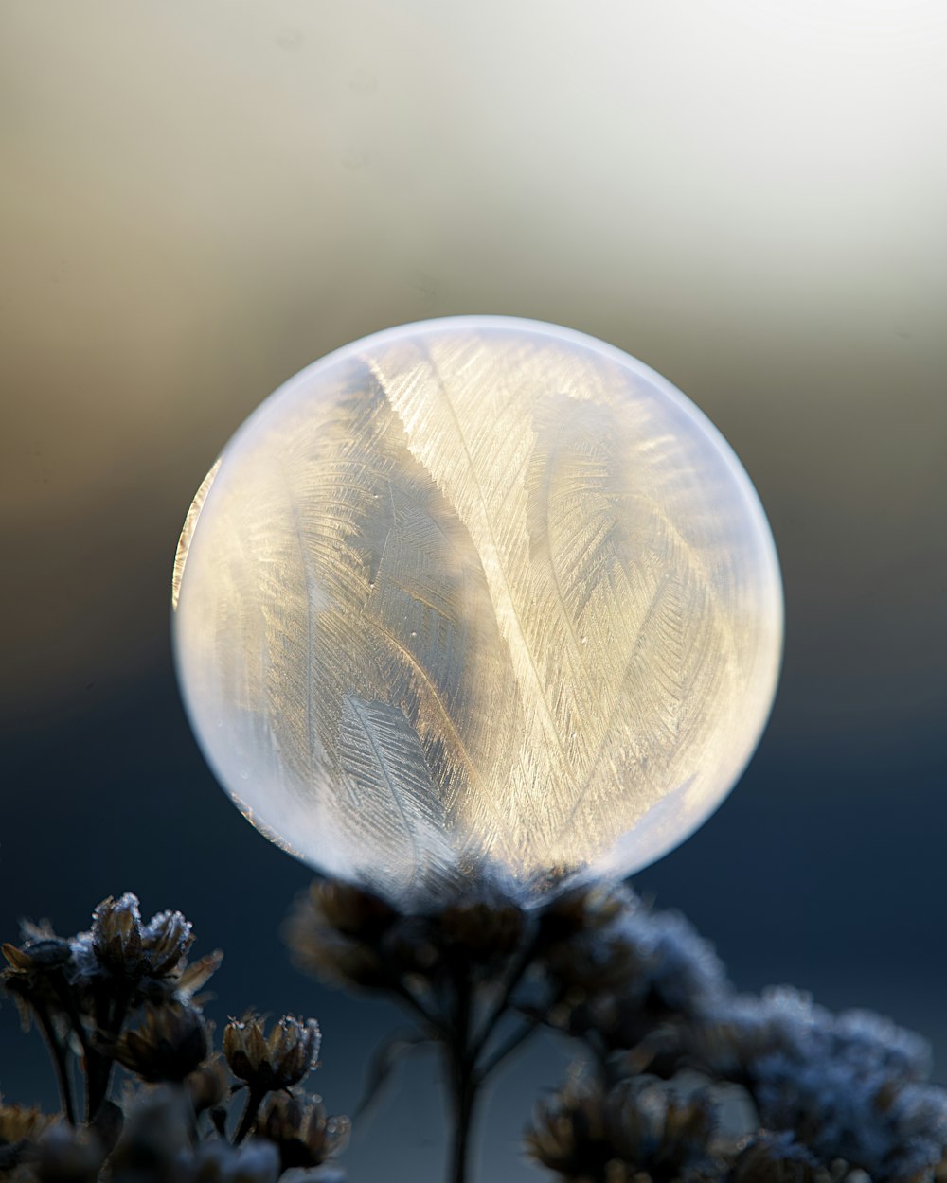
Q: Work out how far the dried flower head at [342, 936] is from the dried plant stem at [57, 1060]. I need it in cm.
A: 2.2 cm
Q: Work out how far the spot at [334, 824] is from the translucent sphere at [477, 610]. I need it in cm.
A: 1.5 cm
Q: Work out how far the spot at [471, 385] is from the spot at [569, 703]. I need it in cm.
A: 1.7 cm
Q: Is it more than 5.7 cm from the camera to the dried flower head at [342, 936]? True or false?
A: true
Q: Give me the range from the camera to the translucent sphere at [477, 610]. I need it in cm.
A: 8.6 cm
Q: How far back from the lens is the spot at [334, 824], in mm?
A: 91 mm
